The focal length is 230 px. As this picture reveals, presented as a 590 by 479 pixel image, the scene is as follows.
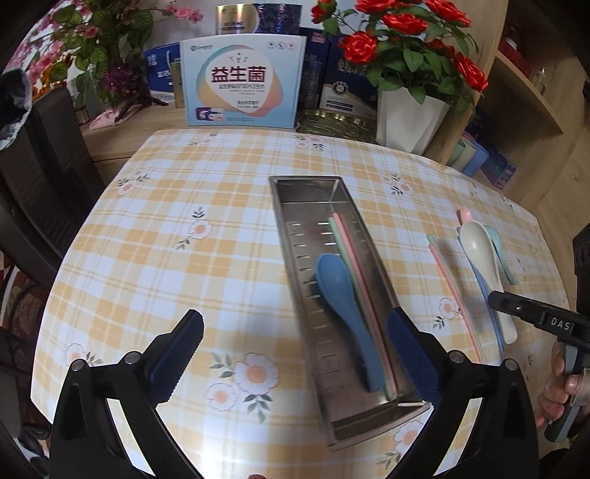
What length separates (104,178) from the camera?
0.479m

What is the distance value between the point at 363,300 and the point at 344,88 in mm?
625

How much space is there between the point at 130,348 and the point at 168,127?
55.4 cm

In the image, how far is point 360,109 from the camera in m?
0.604

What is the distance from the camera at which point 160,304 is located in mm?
203

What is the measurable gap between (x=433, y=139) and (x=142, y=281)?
25.24 inches

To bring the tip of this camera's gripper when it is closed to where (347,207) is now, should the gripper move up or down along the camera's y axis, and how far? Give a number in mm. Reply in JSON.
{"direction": "up", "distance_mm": 81}

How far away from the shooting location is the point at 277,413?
6.20 inches

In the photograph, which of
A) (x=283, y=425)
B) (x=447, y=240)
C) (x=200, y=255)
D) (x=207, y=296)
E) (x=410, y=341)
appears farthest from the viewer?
(x=447, y=240)

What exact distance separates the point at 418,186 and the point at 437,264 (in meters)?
0.183

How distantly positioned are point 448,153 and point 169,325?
61.0 centimetres

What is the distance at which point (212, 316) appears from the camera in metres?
0.205

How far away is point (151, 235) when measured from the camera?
250 millimetres

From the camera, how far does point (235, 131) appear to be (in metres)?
0.422

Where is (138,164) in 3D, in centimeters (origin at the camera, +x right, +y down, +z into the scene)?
(-29.3, -15.2, 33.5)

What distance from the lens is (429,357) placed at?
2.54 inches

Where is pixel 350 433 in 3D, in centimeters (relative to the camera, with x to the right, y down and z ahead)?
(4.5, 14.9, 12.9)

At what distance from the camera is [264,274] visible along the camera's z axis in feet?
0.782

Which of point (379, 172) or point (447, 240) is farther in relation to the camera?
point (379, 172)

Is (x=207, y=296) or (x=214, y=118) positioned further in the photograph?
(x=214, y=118)

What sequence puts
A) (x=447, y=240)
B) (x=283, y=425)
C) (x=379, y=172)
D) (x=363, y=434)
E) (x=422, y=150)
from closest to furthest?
(x=363, y=434), (x=283, y=425), (x=447, y=240), (x=379, y=172), (x=422, y=150)

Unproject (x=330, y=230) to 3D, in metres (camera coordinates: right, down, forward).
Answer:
(0.047, -0.018, 0.288)

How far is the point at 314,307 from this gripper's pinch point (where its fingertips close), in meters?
0.099

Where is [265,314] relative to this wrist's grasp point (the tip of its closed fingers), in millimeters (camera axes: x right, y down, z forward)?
(-27, 33, 82)

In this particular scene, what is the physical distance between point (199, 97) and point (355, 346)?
577mm

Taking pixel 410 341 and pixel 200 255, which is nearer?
pixel 410 341

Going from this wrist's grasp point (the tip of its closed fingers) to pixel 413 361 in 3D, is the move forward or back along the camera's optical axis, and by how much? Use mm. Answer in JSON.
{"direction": "back", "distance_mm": 57}
